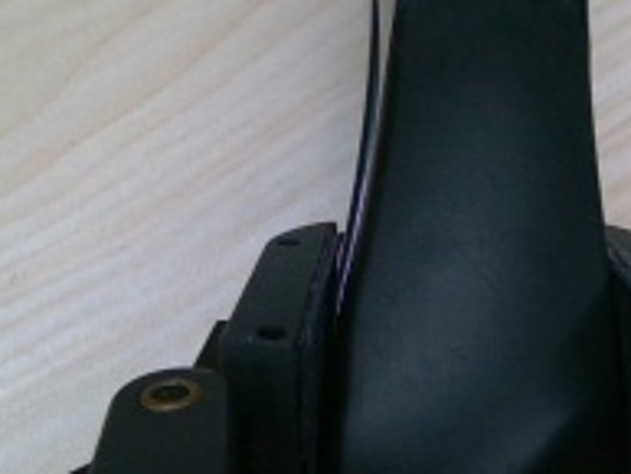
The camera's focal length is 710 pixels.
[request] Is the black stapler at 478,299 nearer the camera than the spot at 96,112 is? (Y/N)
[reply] Y
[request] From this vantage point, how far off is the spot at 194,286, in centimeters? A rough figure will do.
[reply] 18 cm
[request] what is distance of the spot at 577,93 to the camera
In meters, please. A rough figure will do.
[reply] 0.11 m
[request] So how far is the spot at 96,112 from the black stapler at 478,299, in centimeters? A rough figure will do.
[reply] 14 cm
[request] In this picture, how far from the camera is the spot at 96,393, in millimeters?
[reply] 173 mm
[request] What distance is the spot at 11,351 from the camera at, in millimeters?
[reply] 178 mm
